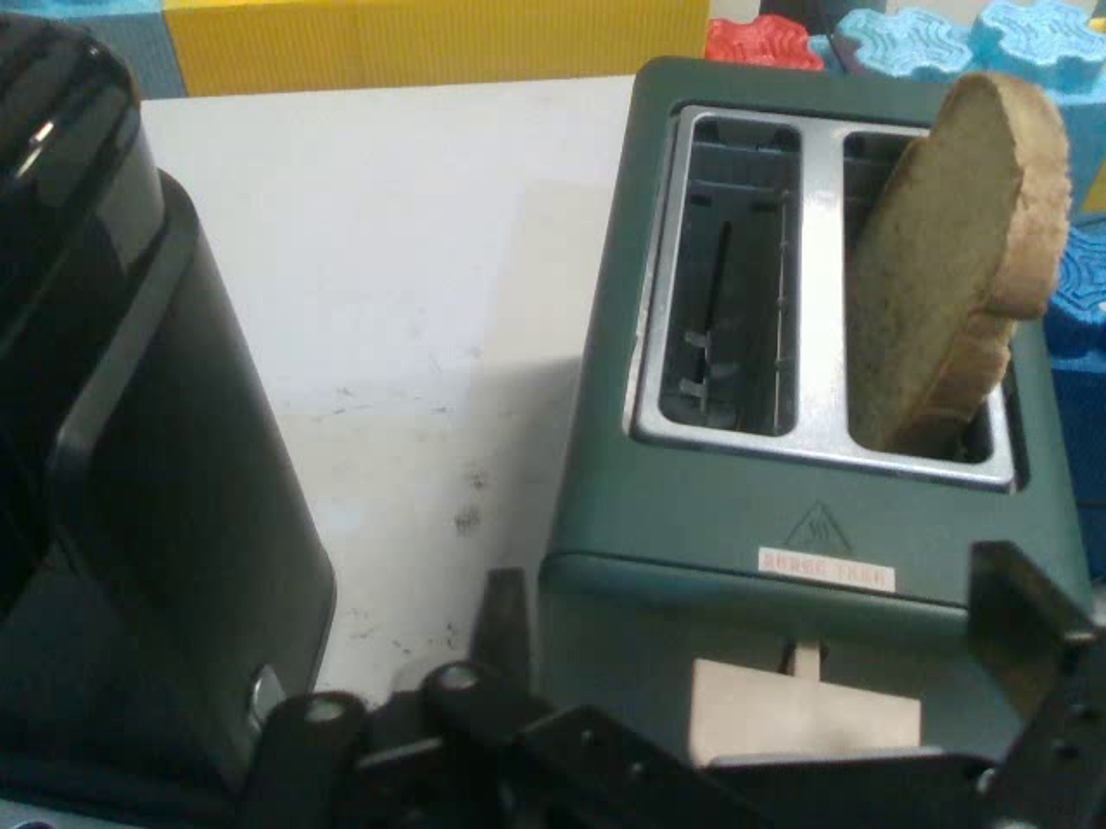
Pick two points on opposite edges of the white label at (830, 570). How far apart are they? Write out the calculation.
Real size ≈ 3.0 cm
Edges: (757, 558), (894, 581)
Size in the image = √((894 - 757)² + (581 - 558)²) = 139 px
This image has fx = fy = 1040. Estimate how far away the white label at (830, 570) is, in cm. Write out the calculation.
Distance from the camera = focal length × real size / size in the image = 1040 × 3.0 / 139 = 22.4 cm
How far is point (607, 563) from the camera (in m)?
0.238
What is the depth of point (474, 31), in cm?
88.7
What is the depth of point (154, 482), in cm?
25.0
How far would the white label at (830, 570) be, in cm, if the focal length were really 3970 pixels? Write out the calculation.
Distance from the camera = focal length × real size / size in the image = 3970 × 3.0 / 139 = 85.7 cm
